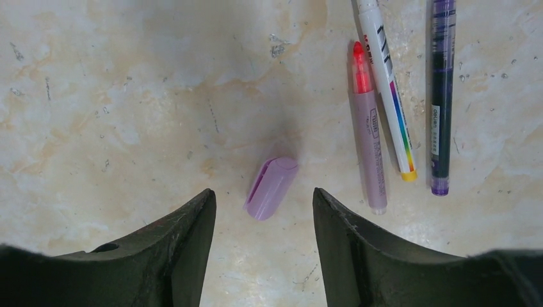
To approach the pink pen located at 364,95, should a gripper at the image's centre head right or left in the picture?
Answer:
right
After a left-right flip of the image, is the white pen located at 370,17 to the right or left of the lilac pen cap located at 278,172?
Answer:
left
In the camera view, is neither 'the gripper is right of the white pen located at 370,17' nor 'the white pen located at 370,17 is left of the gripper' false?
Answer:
no
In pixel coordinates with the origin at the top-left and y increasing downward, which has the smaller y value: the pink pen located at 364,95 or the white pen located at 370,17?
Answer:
the white pen
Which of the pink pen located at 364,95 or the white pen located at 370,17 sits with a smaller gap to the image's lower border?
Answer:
the pink pen
